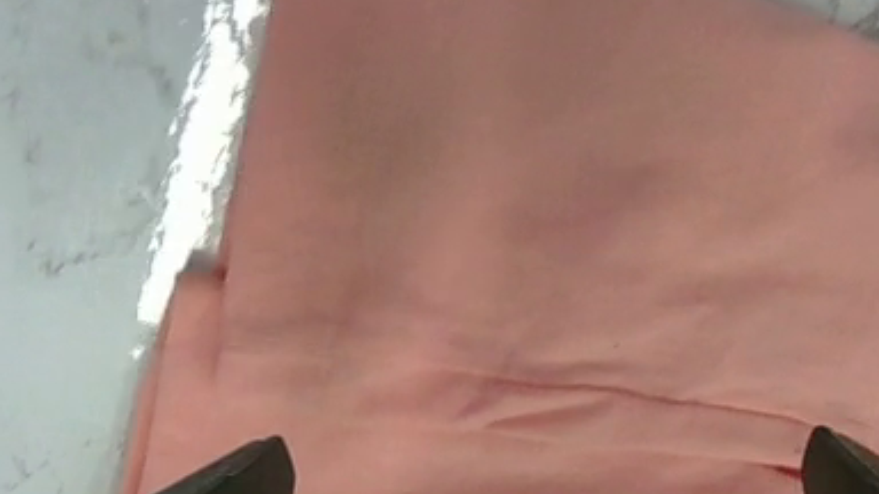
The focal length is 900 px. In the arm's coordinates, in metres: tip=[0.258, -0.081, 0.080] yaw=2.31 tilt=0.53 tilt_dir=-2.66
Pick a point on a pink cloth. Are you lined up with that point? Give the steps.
Pink cloth: pixel (594, 220)
Where the gripper would land: (502, 322)
Offset right in the picture ≈ 0.022 m
Offset up in the picture ≈ 0.024 m
Picture right, in the arm's axes = (cos(yaw), sin(yaw)) = (cos(2.31), sin(2.31)) = (-0.674, 0.739)
Picture up, in the arm's axes = (-sin(yaw), cos(yaw)) = (-0.739, -0.674)
Move = offset right × picture right + offset up × picture up = 0.022 × (-0.674, 0.739) + 0.024 × (-0.739, -0.674) = (-0.033, 0.000) m
Target = tip + move = (0.258, -0.081) + (-0.033, 0.000) = (0.225, -0.081) m
Length of the move = √((-0.033)² + 0.000²) = 0.033 m
Lined up (within 0.02 m)? 0.033 ≥ 0.02, so no
